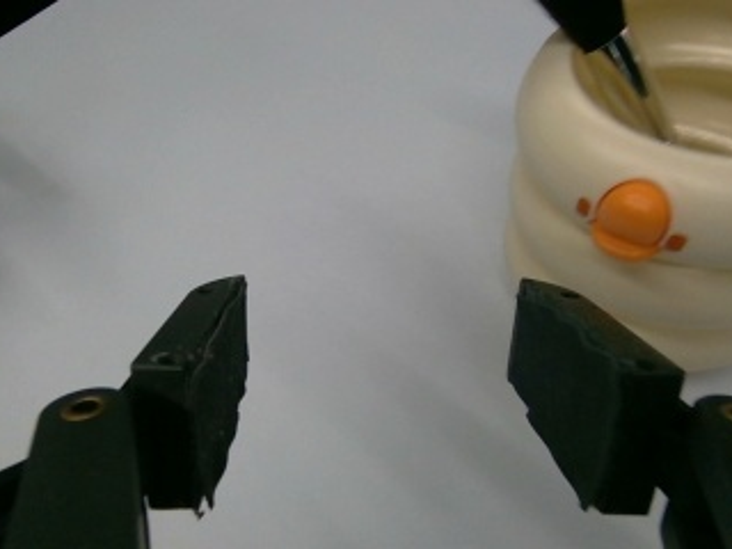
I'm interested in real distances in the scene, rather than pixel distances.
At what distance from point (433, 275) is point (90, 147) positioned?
261mm

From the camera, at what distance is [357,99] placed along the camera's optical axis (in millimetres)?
299

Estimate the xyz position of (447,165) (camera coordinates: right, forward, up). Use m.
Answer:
(0.041, 0.256, 0.055)

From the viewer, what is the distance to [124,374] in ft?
0.738

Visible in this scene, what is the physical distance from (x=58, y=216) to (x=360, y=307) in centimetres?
21.1

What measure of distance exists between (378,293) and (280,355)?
0.051 m

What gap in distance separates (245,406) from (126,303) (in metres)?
0.094

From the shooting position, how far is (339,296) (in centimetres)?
22.6

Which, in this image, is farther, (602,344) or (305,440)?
(305,440)

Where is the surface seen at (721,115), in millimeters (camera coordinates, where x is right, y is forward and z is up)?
(126, 185, 57)

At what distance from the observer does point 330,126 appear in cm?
29.0

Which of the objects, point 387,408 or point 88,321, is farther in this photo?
point 88,321

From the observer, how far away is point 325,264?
23.7 cm

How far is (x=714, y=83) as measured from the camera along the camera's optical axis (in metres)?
0.178

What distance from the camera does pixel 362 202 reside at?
25.4cm

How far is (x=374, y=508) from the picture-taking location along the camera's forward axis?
176 mm

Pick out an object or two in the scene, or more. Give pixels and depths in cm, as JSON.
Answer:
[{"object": "cup", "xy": [673, 193], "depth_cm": 11.9}]
